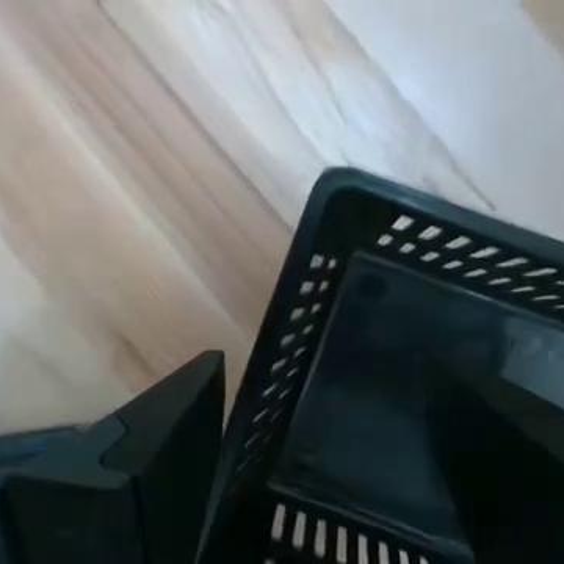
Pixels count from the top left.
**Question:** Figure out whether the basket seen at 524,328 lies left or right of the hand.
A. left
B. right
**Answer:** B

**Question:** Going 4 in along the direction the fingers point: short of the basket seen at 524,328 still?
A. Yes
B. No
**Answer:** B

